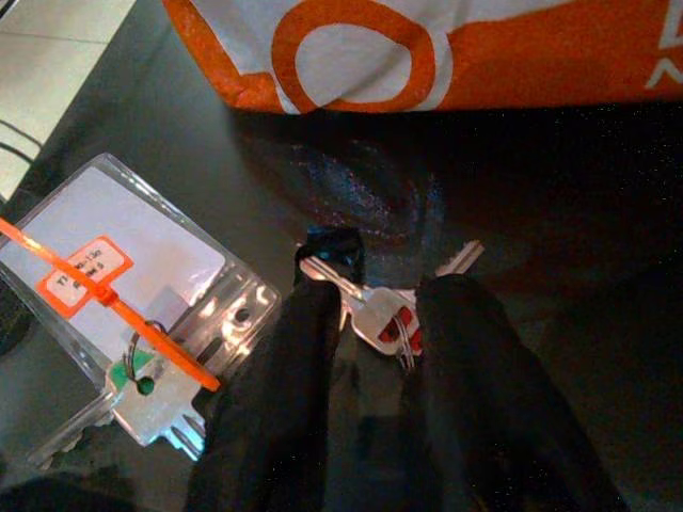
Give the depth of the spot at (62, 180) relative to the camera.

186 millimetres

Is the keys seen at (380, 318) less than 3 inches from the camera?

nope

